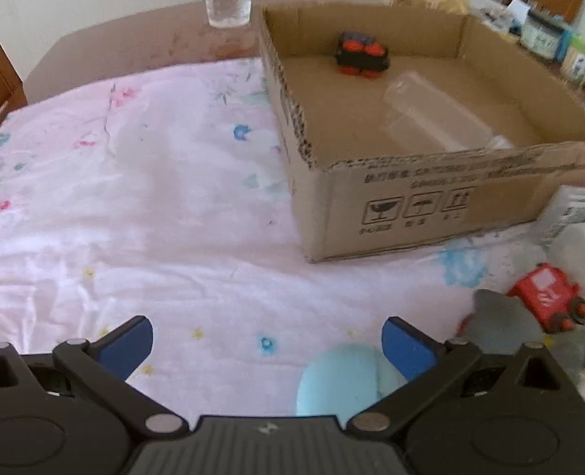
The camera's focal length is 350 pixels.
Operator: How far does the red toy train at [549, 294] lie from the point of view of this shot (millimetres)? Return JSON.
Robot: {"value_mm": 162}
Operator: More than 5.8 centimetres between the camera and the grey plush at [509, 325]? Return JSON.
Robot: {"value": true}
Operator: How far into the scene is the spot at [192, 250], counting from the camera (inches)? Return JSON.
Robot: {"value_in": 8.0}
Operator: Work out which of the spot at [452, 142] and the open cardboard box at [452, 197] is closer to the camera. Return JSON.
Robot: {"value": "open cardboard box at [452, 197]"}
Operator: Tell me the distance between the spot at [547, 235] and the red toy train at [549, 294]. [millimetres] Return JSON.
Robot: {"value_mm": 62}
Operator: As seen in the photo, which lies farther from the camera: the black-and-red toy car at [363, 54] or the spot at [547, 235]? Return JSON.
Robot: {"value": "black-and-red toy car at [363, 54]"}
